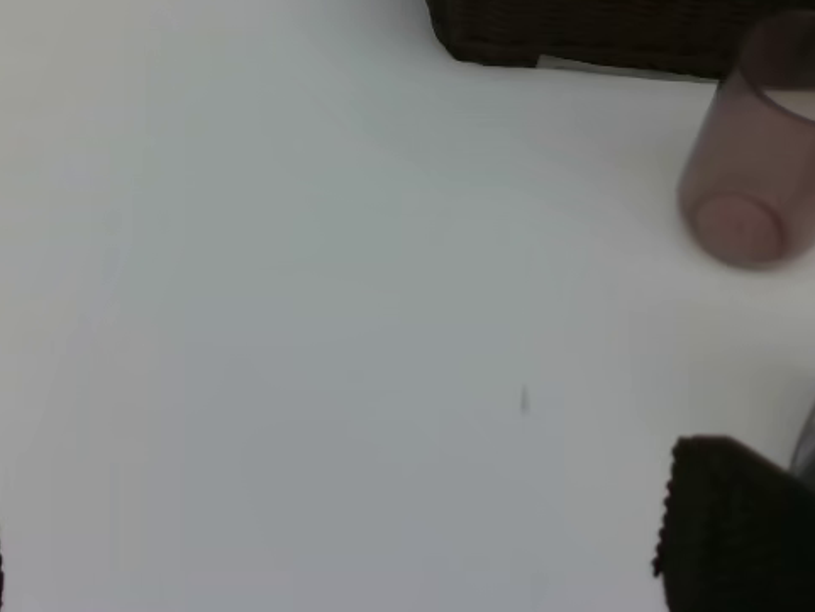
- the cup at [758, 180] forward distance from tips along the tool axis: 288 mm
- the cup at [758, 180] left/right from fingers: 182 mm right
